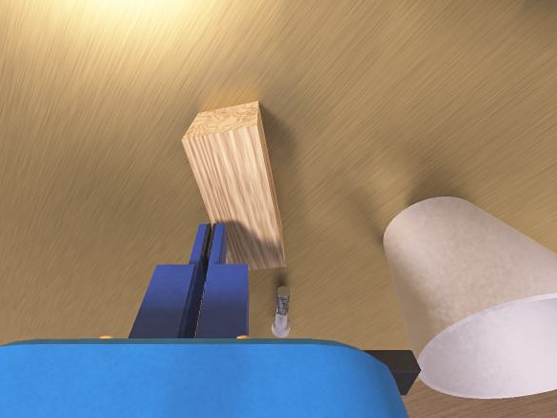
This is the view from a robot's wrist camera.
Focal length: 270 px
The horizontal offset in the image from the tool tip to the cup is 107 mm to the right.
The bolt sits 123 mm from the gripper's fingertips.
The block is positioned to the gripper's right.
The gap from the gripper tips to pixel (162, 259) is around 95 mm.
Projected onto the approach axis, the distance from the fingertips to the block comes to 9 mm.
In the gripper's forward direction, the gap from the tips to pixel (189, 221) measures 47 mm.
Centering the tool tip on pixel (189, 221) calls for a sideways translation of 25 mm to the left.
